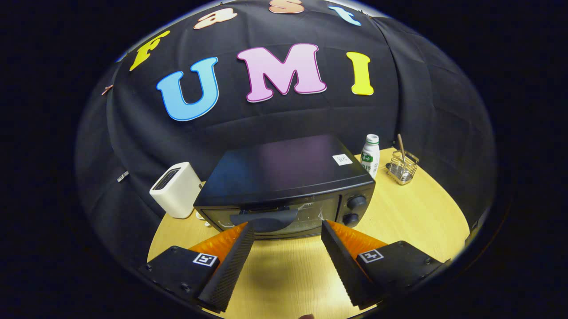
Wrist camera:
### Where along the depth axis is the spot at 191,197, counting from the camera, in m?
0.470 metres

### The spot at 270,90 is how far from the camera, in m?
0.576 metres

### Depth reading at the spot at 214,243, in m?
0.093 metres

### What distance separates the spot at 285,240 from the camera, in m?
0.320 metres

